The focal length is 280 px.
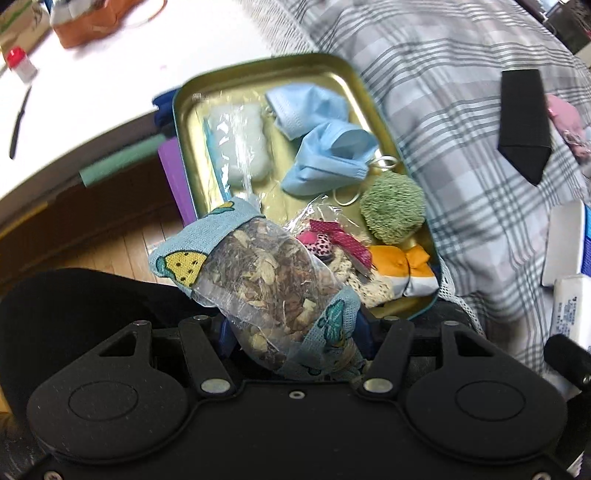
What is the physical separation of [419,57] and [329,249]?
0.24 meters

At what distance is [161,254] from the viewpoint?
11.7 centimetres

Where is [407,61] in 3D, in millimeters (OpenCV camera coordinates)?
(121, -199, 240)

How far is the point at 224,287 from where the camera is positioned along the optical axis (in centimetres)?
10.8

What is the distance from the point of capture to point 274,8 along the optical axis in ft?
1.02

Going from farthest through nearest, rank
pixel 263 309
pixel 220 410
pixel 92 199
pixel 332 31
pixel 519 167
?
pixel 92 199 > pixel 332 31 > pixel 519 167 > pixel 263 309 > pixel 220 410

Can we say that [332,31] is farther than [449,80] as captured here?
Yes

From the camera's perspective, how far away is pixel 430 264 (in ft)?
0.82

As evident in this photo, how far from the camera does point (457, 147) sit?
229 millimetres

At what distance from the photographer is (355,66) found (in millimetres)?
274

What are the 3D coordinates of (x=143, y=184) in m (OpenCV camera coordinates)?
(-0.321, -0.119, 0.501)

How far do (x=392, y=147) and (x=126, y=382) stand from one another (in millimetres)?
279

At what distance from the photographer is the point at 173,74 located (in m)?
0.28

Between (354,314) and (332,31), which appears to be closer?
(354,314)

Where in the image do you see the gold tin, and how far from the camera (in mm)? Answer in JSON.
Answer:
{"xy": [325, 70], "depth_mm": 281}

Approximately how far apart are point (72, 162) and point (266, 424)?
1.273 ft

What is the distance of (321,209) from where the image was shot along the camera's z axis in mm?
244

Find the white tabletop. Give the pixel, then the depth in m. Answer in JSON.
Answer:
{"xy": [92, 85], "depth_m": 0.260}

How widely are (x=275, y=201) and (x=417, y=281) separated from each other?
0.15 m
